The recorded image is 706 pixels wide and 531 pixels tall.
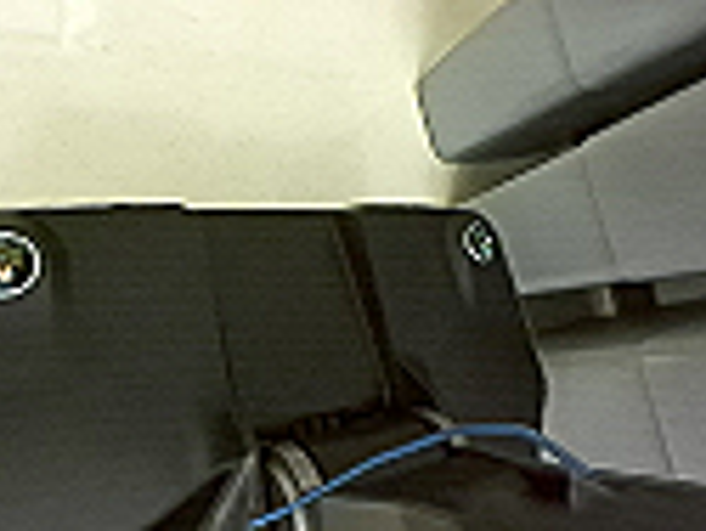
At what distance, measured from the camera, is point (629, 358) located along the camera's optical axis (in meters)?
0.736

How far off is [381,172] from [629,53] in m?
0.446

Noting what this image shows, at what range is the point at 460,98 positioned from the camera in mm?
1036

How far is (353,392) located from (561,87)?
23.65 inches

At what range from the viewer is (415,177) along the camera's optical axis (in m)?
1.060

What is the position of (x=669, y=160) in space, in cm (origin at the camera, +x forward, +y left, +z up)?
(68.8, -40.9, 13.6)

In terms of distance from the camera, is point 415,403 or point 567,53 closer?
point 415,403

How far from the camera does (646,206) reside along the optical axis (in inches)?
27.61

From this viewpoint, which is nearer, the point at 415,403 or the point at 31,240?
the point at 31,240

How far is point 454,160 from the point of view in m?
1.117

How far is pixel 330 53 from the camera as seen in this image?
1.019 meters

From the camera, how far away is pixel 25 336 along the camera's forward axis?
409mm

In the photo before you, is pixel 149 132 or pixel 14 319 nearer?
pixel 14 319

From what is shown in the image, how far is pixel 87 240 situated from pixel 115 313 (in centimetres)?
7.2

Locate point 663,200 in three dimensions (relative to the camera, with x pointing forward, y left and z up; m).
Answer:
(0.689, -0.403, 0.085)

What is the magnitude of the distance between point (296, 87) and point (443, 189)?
14.46 inches

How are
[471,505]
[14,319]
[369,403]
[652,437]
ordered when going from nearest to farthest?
[471,505] → [14,319] → [369,403] → [652,437]

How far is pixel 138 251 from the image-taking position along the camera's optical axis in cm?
46.8

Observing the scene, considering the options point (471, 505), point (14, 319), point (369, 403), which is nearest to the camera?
point (471, 505)

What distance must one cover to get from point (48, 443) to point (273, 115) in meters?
0.680

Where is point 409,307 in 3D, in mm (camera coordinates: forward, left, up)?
(608, -66, -50)

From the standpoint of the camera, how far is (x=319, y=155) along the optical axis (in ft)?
3.138

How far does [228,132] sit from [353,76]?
1.007 ft
